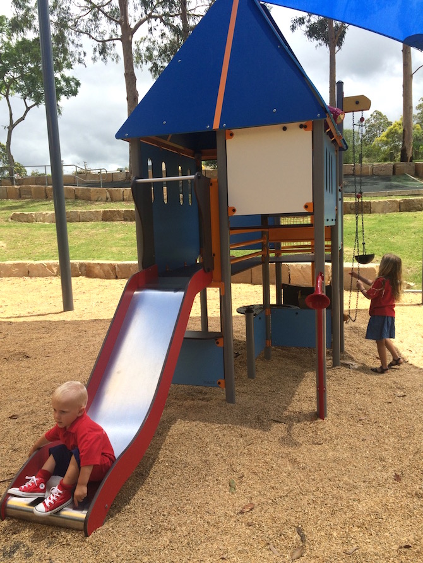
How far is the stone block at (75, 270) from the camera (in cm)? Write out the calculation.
Edge pixels: (75, 261), (76, 277)
Actual size ≈ 33.9 cm
Apparent size = √((76 - 75)² + (277 - 261)²) = 16 px
Focal length ≈ 480 px
Distance from the camera = focal length · actual size / apparent size = 480 · 33.9 / 16 = 1017.0 cm
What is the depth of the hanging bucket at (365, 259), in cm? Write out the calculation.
Edge pixels: (354, 258), (374, 256)
Actual size ≈ 20.9 cm
Apparent size = √((374 - 354)² + (258 - 256)²) = 20 px
Distance from the camera = focal length · actual size / apparent size = 480 · 20.9 / 20 = 501.6 cm
